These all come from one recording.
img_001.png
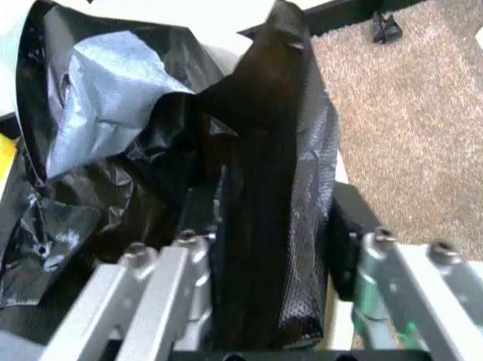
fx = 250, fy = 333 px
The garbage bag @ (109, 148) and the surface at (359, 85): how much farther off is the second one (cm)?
30.3 cm
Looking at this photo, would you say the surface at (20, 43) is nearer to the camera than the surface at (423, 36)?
yes
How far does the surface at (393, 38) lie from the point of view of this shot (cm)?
48.9 cm
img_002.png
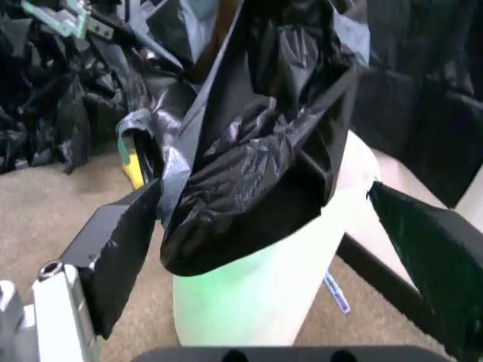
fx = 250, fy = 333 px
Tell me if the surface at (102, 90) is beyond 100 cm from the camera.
no
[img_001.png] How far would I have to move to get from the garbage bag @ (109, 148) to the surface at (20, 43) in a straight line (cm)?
7.8 cm
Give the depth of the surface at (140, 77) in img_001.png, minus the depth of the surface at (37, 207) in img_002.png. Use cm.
-36.4 cm
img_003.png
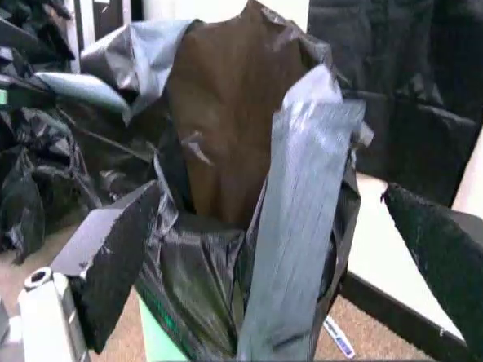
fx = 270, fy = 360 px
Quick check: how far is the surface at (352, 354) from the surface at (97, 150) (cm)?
48.3 cm
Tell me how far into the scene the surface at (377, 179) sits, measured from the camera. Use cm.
49.8 cm
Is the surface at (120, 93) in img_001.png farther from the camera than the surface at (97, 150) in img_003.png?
no
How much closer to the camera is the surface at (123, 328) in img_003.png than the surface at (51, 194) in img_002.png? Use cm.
7.8 cm
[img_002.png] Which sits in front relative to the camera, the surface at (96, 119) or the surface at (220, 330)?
the surface at (220, 330)
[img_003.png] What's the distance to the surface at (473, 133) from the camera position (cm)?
34.0 cm
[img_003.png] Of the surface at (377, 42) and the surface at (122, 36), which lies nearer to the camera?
the surface at (122, 36)
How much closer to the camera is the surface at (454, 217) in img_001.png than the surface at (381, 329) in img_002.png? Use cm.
11.7 cm
